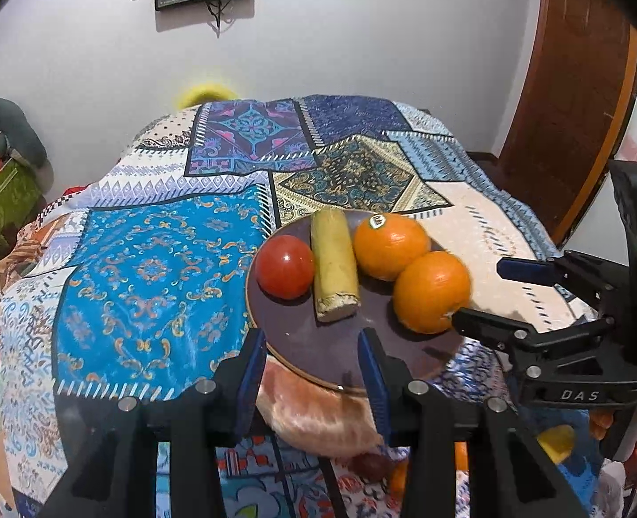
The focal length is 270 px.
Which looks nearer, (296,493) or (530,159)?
(296,493)

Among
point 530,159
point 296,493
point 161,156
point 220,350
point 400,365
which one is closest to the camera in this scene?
point 400,365

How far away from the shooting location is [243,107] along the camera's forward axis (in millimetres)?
466

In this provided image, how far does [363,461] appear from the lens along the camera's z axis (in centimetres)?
14.1

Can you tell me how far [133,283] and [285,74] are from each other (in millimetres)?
1201

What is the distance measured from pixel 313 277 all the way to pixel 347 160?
228mm

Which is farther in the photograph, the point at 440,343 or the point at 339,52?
the point at 339,52

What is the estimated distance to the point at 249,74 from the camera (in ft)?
3.227

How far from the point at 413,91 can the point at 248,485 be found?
5.572ft

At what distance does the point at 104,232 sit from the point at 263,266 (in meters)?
0.231

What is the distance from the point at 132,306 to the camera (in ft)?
0.634

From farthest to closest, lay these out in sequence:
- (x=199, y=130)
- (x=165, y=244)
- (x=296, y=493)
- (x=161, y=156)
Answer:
(x=199, y=130) → (x=161, y=156) → (x=165, y=244) → (x=296, y=493)

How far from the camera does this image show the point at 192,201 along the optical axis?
12.34 inches

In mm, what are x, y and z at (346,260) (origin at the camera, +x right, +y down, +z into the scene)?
(22, 2, 217)

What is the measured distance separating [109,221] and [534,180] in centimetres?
220.7

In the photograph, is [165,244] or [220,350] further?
[165,244]

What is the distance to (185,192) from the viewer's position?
0.319 m

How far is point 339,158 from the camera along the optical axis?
0.385m

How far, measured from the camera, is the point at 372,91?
122.5cm

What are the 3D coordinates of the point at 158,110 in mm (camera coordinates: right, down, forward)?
(-712, -670, 932)

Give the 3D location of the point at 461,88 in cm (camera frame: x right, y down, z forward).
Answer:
(91.6, -109.5, 131.5)

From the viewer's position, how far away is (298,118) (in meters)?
0.481

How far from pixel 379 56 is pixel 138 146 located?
1.270 m
